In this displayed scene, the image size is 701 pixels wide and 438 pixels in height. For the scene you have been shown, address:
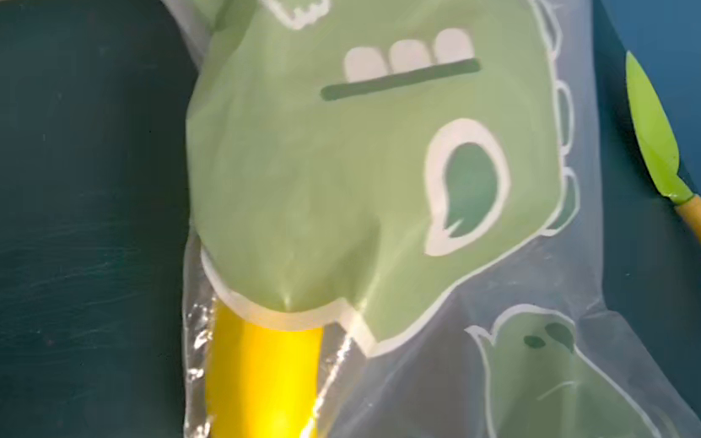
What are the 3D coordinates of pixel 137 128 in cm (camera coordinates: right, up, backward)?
(-7.0, 2.8, -17.6)

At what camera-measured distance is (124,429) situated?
155 mm

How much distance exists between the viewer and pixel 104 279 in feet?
0.520

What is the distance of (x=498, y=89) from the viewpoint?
7.29 inches

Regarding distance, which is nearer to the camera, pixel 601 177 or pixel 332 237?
pixel 332 237

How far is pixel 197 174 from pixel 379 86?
2.22 inches

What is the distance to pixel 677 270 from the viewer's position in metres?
0.429

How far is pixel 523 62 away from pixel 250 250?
11.0 cm

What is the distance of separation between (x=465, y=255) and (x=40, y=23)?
14.8cm

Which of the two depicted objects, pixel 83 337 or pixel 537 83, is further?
pixel 537 83

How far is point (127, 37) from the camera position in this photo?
17.9 cm

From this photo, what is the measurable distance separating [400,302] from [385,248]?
0.020 m

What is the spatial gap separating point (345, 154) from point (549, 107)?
0.085 meters

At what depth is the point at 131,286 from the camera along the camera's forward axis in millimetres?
164

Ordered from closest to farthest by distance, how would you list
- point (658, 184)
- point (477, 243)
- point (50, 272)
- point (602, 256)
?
1. point (50, 272)
2. point (477, 243)
3. point (602, 256)
4. point (658, 184)

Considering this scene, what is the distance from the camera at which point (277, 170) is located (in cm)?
15.1

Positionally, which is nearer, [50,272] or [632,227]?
[50,272]

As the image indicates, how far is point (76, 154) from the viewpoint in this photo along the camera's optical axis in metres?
0.159

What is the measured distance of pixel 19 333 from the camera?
0.140 metres

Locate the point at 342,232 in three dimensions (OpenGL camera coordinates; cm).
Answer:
(-0.3, -0.3, -15.4)

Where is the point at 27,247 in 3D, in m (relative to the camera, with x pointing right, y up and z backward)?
(-0.090, -0.008, -0.145)

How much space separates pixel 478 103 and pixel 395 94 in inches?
1.17

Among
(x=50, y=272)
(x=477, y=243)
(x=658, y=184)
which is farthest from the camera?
(x=658, y=184)
